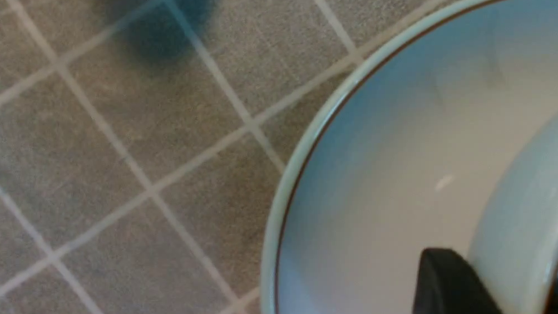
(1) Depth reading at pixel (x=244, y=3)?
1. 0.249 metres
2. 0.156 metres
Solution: 2.
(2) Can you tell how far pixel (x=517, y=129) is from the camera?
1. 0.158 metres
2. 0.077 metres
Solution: 1.
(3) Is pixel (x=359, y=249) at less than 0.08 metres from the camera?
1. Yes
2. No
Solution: 2.
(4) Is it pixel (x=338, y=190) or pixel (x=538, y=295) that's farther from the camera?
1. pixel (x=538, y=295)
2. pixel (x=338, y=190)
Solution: 2.
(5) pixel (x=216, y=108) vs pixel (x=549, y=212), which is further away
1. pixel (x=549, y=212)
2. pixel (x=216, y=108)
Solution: 2.
